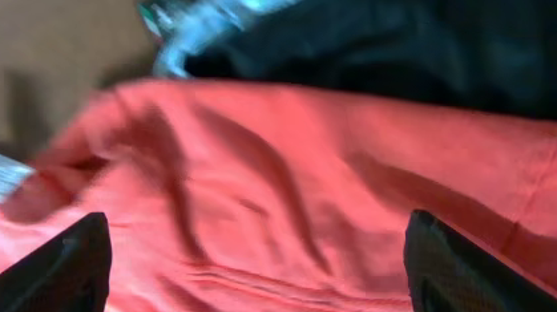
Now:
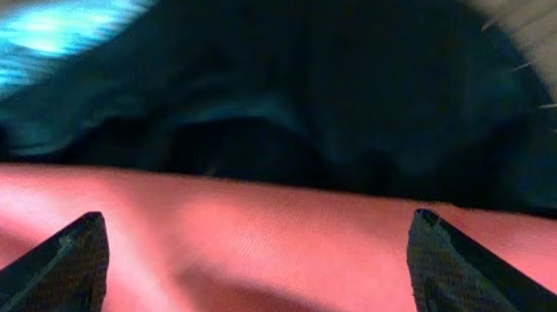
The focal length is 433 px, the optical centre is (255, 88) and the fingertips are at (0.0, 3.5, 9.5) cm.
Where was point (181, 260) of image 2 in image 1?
[350, 148]
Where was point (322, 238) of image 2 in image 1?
[453, 139]
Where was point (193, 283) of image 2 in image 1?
[361, 162]
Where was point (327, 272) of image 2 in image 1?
[456, 163]
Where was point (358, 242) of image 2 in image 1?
[480, 142]
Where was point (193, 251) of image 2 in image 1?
[361, 141]
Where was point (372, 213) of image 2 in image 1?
[492, 123]
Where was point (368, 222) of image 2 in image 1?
[489, 129]
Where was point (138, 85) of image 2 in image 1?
[317, 37]
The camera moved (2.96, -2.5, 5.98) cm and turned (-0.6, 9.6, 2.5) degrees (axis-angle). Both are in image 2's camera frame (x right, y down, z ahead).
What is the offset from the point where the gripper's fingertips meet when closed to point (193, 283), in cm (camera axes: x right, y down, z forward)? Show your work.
Match in image 1: (361, 162)
Lens distortion: small
With the camera's turn undone = (361, 162) rotated by (0.6, -9.6, -2.5) degrees = (289, 152)
Shift in y = 152 − 283 = -131 px
Pixels from centre = 152 − 88 = 64 px
Depth = (focal length × move down − pixels from centre × move ahead) ÷ shift = (433 × (-2.5) − 64 × 5.98) ÷ (-131) = (-1082.5 − 382.72) ÷ (-131) = -1465.22 ÷ (-131) = 11.2 cm
Right of the camera = (x − centre x) × depth ÷ focal length = (193 − 255) × 11.2 ÷ 433 = -1.6 cm
Down from the camera = (y − centre y) × depth ÷ focal length = (283 − 88) × 11.2 ÷ 433 = 5.0 cm
Offset = (right, down, depth) − fingertips = (-1.6, 5.0, 11.2) − (0.0, 3.5, 9.5) = (-1.6, 1.5, 1.7) cm
Between the fingers? no
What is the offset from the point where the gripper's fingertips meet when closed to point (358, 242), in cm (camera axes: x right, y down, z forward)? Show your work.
Match in image 1: (480, 142)
Lens distortion: small
With the camera's turn undone = (480, 142) rotated by (0.6, -9.6, -2.5) degrees = (396, 126)
Shift in y = 126 − 242 = -116 px
Pixels from centre = 126 − 88 = 38 px
Depth = (focal length × move down − pixels from centre × move ahead) ÷ shift = (433 × (-2.5) − 38 × 5.98) ÷ (-116) = (-1082.5 − 227.24) ÷ (-116) = -1309.74 ÷ (-116) = 11.3 cm
Right of the camera = (x − centre x) × depth ÷ focal length = (358 − 255) × 11.3 ÷ 433 = 2.7 cm
Down from the camera = (y − centre y) × depth ÷ focal length = (242 − 88) × 11.3 ÷ 433 = 4.0 cm
Offset = (right, down, depth) − fingertips = (2.7, 4.0, 11.3) − (0.0, 3.5, 9.5) = (2.7, 0.5, 1.8) cm
Between the fingers? maybe
